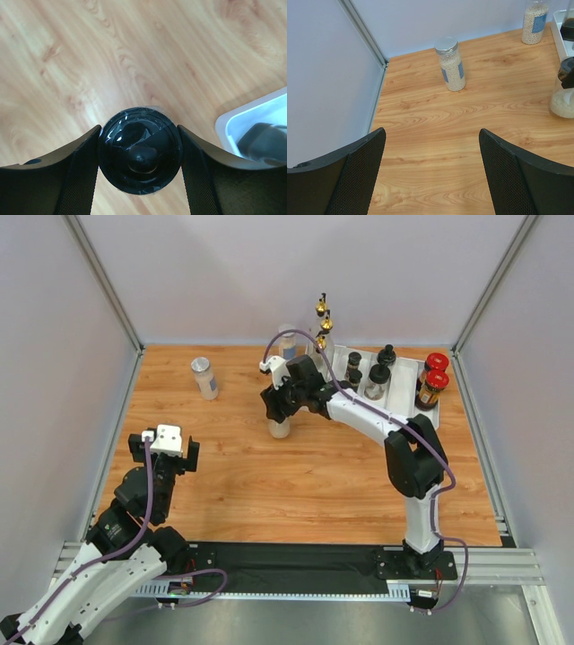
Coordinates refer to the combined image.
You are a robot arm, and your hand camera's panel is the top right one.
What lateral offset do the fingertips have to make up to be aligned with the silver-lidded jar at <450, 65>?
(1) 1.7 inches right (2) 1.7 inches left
1
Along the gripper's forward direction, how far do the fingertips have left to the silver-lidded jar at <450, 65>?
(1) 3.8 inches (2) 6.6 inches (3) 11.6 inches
3
